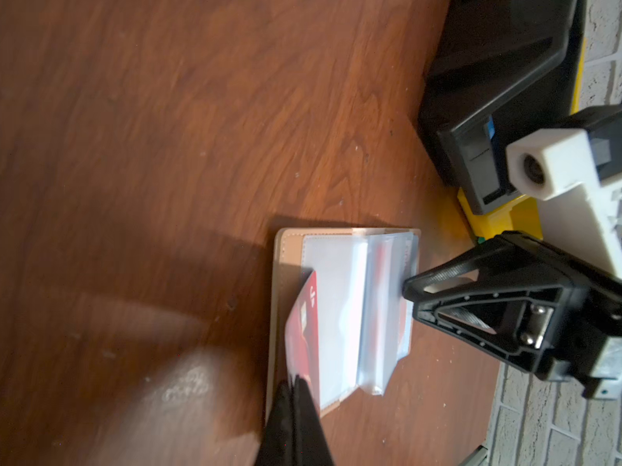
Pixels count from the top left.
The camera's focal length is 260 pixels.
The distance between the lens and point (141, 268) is 8.1 centimetres.
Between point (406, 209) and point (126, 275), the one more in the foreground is point (126, 275).
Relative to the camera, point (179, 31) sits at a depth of 8.5 centimetres.
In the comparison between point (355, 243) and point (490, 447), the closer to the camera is point (355, 243).
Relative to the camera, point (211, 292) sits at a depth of 9.9 centimetres.
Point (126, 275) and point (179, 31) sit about 7.6 centimetres from each other.
